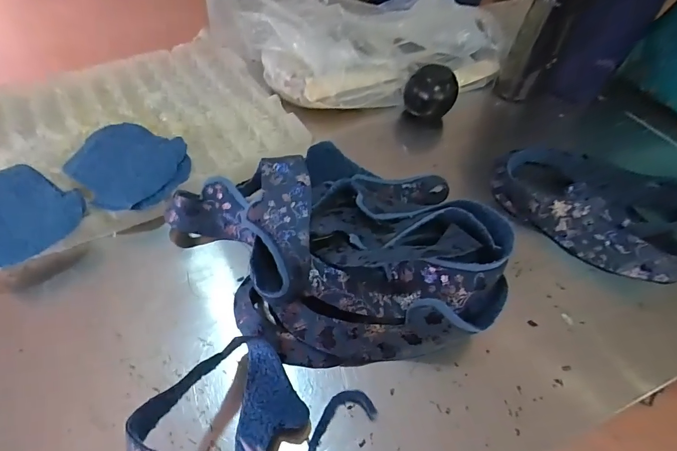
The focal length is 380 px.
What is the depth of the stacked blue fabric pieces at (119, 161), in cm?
51.5
